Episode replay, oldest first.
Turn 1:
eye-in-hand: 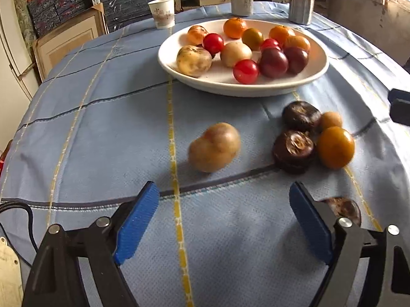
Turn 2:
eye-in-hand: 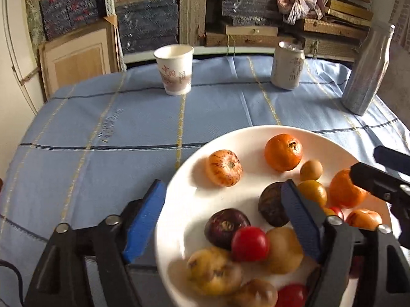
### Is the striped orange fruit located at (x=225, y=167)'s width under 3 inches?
Yep.

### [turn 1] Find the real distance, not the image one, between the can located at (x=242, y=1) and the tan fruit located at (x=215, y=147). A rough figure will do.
19 inches.

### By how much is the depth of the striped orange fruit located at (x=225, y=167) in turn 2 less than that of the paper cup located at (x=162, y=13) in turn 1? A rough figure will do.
8 inches.

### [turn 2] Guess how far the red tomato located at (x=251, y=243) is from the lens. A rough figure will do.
5 inches.

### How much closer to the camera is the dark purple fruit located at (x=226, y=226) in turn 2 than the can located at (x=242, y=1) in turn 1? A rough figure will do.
11 inches.

